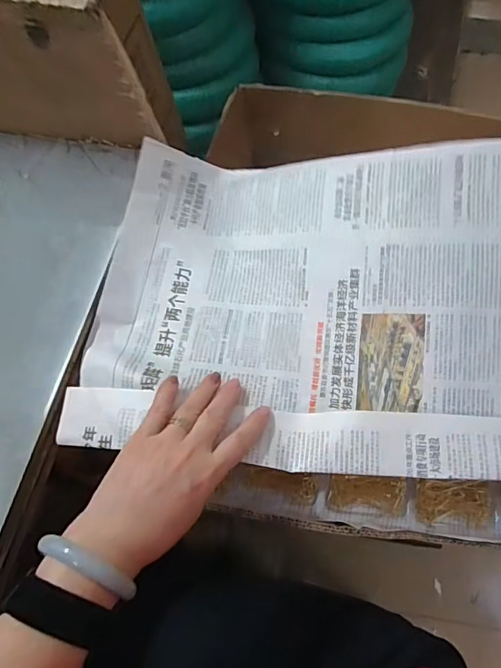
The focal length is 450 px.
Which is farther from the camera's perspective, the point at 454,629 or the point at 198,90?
the point at 198,90

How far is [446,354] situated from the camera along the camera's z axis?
0.37m

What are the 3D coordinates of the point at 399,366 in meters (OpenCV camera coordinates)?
(0.135, 0.030, 0.388)

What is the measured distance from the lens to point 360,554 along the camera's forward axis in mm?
940

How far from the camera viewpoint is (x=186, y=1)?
114.1 centimetres

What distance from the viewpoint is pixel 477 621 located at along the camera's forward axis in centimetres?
88.4

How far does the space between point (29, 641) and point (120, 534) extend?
0.223 ft

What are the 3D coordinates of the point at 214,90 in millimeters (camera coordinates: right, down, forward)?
(-78, -658, 1321)

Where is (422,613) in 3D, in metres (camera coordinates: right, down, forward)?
(0.378, 0.613, 0.906)

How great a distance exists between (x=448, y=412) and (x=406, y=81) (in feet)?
5.75

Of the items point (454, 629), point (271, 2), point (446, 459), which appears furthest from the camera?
point (271, 2)

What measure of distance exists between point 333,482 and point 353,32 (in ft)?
4.25

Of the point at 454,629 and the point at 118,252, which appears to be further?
the point at 454,629

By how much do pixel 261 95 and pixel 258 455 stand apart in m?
0.85

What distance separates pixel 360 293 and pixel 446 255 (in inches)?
3.34

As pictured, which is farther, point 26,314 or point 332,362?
point 26,314

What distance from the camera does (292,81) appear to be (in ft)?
4.54

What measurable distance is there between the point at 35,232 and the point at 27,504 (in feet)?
0.85

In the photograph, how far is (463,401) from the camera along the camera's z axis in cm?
36.4

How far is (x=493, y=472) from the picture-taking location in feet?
1.08

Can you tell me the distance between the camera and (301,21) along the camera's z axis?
1250 millimetres

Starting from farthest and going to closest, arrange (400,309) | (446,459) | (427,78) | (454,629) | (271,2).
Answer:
(427,78), (271,2), (454,629), (400,309), (446,459)

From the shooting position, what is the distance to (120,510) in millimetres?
317
